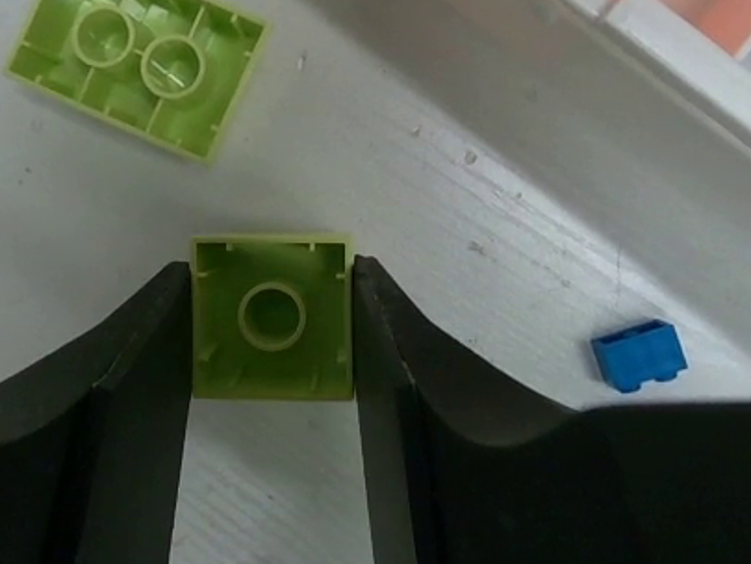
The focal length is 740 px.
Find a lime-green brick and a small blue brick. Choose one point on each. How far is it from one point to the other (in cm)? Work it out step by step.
Lime-green brick: pixel (125, 45), depth ≈ 14.9 cm
Small blue brick: pixel (644, 353), depth ≈ 15.3 cm
Gap across the image ≈ 12.5 cm
Depth gap = 15.3 − 14.9 = 0.4 cm
Straight-line distance = √(gap across the image² + depth gap²) = √(12.5² + 0.4²) = 12.5 cm
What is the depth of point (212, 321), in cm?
14.6
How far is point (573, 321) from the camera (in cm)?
16.1
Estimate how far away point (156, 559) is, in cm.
10.3
